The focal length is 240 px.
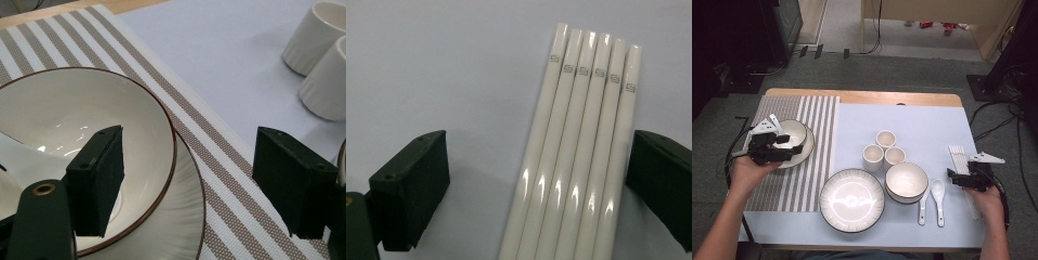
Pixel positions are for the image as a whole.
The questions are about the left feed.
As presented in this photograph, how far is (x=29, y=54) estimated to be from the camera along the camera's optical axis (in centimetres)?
25.4

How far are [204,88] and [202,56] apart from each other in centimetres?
5.5

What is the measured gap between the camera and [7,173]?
13.1 centimetres

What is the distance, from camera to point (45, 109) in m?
0.157

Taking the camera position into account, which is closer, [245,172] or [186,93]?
[245,172]

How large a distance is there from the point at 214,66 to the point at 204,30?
0.072 metres

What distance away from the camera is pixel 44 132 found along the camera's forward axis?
0.163 meters

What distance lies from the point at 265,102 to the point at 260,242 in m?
0.149

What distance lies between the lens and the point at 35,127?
0.512 ft

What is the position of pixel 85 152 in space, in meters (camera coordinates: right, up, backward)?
(-0.029, -0.007, -0.077)

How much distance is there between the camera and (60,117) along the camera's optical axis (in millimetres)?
166

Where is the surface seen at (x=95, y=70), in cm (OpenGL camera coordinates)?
(-5.1, 3.9, -15.3)

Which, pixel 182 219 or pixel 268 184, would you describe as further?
pixel 182 219

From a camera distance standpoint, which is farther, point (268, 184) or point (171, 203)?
point (171, 203)

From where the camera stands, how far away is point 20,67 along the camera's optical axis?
24.1 centimetres

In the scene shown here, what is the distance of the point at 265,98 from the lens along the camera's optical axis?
26.9 cm

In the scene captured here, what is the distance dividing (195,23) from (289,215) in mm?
313

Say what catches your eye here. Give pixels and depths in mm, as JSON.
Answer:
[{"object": "saucer", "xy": [183, 217], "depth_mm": 165}]
